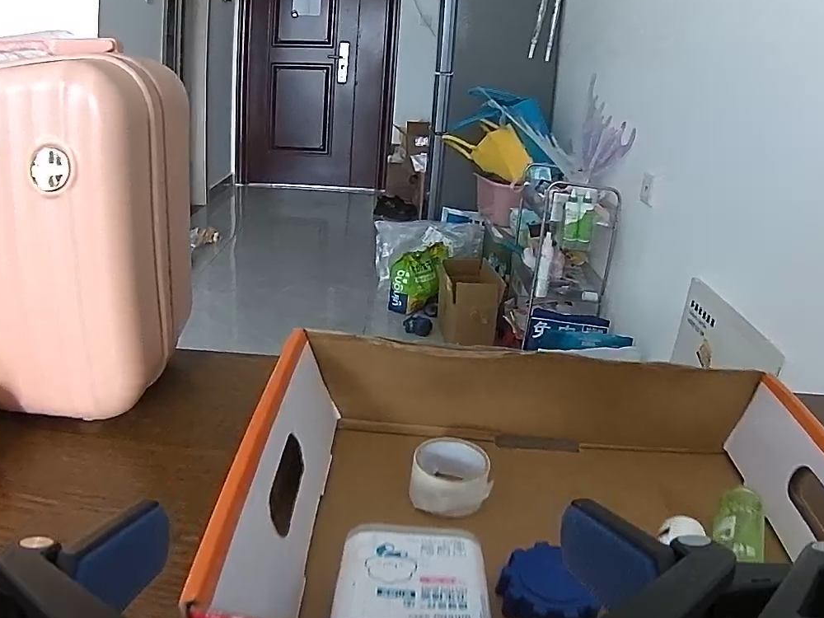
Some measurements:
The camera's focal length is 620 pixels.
### If the robot picked up the white tissue pack and carried it to the orange-rimmed cardboard box at x=536, y=399, would that object end up farther from the camera or closer to it than where it started?
a) closer
b) farther
b

### Ignoring left and right, is the orange-rimmed cardboard box at x=536, y=399 up or down from the blue gear in the picture?
a) up
b) down
a

### Is the tape roll more than 0.059 meters in width?
a) No
b) Yes
a

### in the frame, does the orange-rimmed cardboard box at x=536, y=399 sit left or right of the green bottle?
a) left
b) right
a

### Benchmarked against the white tissue pack, is the tape roll farther or closer from the viewer's standpoint?
a) farther
b) closer
a

